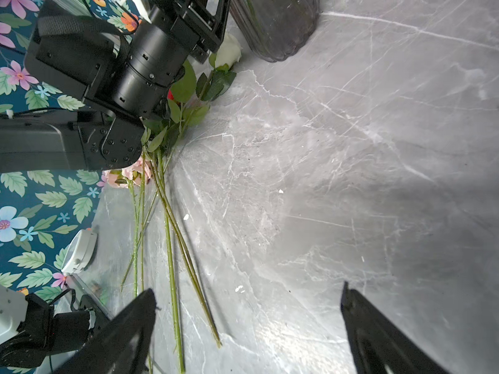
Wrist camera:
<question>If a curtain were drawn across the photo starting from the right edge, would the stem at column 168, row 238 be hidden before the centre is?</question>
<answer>No.</answer>
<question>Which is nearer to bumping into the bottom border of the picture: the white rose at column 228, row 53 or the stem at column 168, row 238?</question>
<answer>The stem.</answer>
